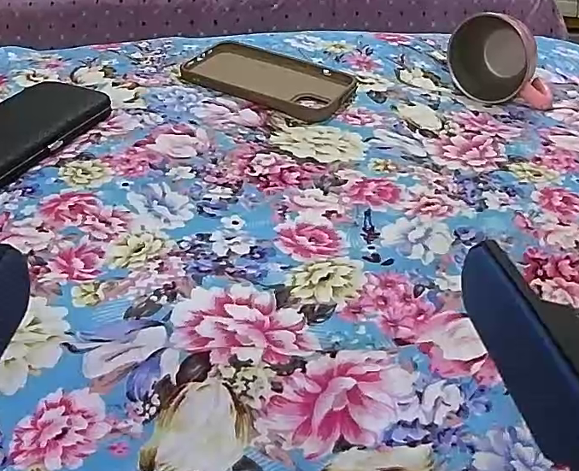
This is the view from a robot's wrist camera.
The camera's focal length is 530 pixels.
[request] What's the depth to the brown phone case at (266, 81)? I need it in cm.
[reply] 44.9 centimetres.
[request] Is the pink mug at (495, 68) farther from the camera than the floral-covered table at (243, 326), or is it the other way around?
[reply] The pink mug.
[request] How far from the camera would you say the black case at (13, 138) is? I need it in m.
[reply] 0.331 metres.
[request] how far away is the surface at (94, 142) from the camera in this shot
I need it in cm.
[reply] 36.0 centimetres.
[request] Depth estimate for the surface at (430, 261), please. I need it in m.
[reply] 0.268 metres.
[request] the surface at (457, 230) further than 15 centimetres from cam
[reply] Yep.
